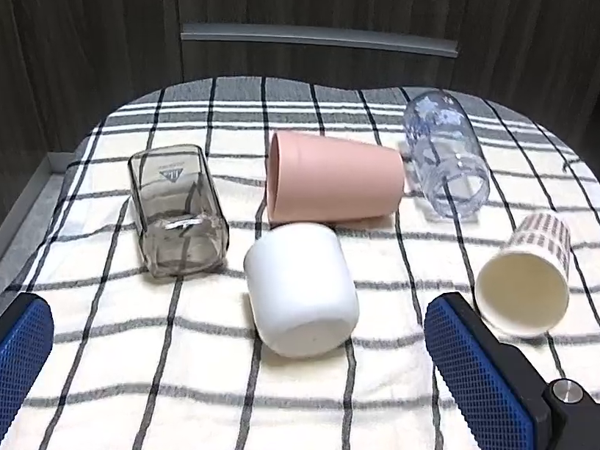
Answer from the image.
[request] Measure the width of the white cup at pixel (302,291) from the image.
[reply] 62 mm
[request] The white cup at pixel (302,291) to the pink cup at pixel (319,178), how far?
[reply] 110 mm
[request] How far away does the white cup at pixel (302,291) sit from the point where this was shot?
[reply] 249 mm
